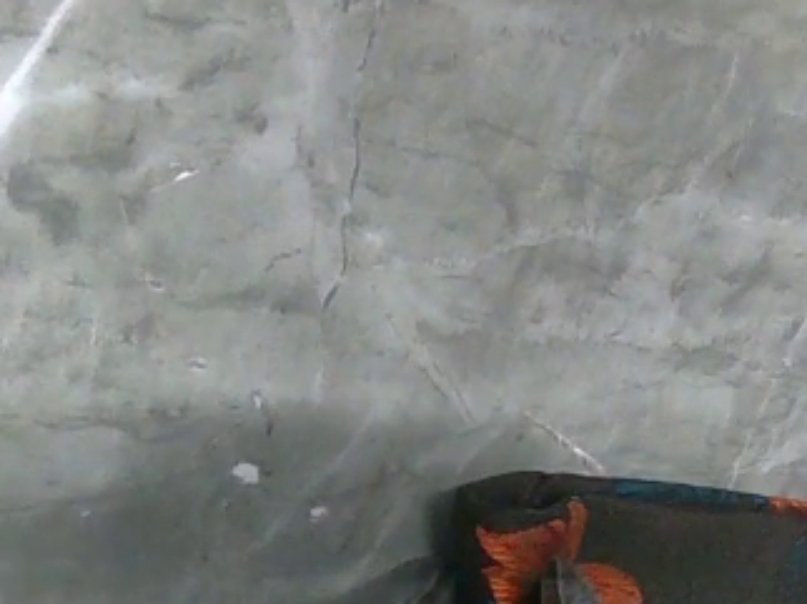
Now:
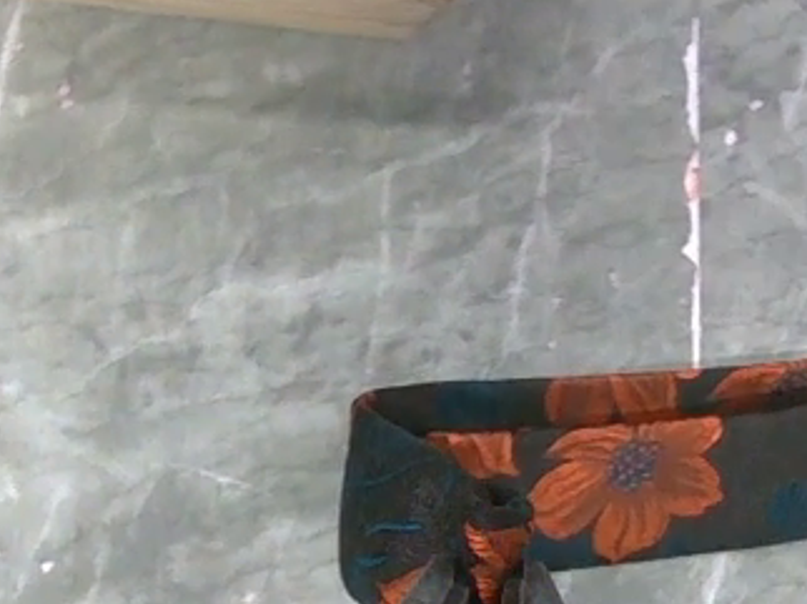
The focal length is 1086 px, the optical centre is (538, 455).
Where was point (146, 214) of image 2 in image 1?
[640, 56]
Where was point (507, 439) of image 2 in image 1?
moved
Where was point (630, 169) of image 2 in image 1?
out of view
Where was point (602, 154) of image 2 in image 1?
out of view
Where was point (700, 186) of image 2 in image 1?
out of view
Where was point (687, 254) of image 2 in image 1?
out of view
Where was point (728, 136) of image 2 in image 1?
out of view
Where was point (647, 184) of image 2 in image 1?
out of view
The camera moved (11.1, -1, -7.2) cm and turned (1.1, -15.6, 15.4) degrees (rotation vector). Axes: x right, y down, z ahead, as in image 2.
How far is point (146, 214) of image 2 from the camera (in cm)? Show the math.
Match in image 1: (640, 56)
Lens distortion: small
With the camera's turn undone = (640, 56) rotated by (-1.1, 15.6, -15.4) degrees = (832, 6)
Parallax in x = 832 − 146 = 686 px
Pixels from centre = 832 − 538 = 294 px
Depth = (focal length × move right − pixels from centre × move ahead) / parallax = (1086 × 11.1 − 294 × (-7.2)) / 686 = (12054.6 − (-2116.8)) / 686 = 14171.4 / 686 = 20.7 cm
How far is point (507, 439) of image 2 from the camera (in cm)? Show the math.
Match in image 1: it moved, so can't triangulate
Estimated depth ≈ 22.8 cm
